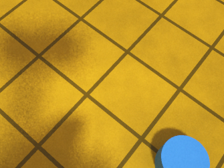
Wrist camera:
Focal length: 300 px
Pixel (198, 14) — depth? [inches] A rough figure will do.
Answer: 12in
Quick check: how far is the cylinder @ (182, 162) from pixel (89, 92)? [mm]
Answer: 91mm
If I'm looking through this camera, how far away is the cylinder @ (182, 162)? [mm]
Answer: 214mm
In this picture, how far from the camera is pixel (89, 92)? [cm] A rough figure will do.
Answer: 25cm
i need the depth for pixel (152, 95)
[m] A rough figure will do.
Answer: 0.26m
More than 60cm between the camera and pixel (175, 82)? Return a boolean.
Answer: false
